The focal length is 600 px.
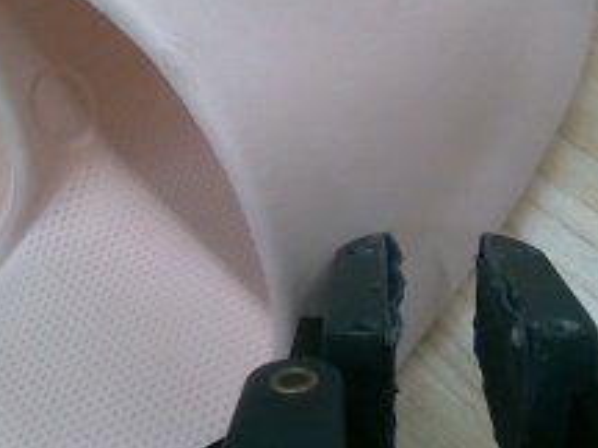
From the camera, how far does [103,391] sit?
0.139 meters

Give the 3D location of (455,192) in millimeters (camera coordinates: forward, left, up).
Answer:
(116, -31, 6)

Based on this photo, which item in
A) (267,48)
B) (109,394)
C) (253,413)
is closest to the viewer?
(253,413)

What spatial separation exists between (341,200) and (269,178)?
1.4 centimetres

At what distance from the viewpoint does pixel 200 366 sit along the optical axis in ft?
0.450

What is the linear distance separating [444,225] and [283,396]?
0.060 m

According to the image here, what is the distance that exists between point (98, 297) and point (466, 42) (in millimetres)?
103

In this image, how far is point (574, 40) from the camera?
14.3 centimetres

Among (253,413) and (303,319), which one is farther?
(303,319)

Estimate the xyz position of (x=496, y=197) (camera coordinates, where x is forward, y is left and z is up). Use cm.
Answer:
(12.9, -4.4, 0.6)

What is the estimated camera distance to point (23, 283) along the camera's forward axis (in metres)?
0.159

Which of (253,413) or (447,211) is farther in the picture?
(447,211)

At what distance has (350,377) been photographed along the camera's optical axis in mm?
73

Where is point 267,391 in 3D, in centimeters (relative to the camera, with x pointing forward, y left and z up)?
(6.9, 0.3, -1.9)

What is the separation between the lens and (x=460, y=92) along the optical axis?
109 mm

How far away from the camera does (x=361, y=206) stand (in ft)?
0.318

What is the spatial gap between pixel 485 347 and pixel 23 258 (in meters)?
0.124

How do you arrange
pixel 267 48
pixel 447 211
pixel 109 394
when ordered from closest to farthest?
pixel 267 48, pixel 447 211, pixel 109 394

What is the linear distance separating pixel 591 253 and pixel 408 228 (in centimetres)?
5.4

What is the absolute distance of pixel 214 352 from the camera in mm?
138

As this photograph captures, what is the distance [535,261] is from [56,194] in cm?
12.8

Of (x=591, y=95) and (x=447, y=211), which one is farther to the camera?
(x=591, y=95)

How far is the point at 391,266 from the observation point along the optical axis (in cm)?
9.2
